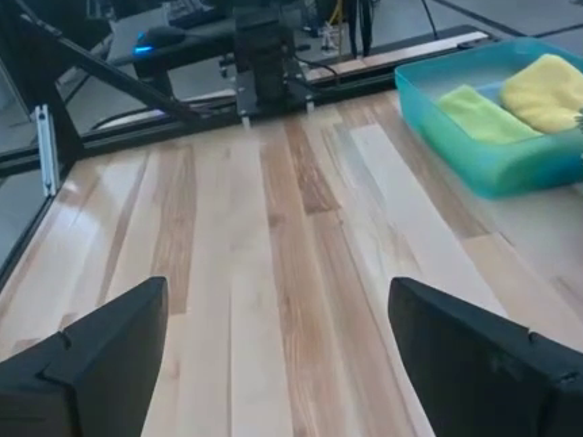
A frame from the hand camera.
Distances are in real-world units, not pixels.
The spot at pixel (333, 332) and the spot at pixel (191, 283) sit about 15.4 centimetres from each other.
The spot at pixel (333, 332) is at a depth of 36.5 centimetres.
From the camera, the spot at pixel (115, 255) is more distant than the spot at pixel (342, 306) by 10.6 centimetres.
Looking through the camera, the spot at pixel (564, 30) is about 302.8 centimetres away.
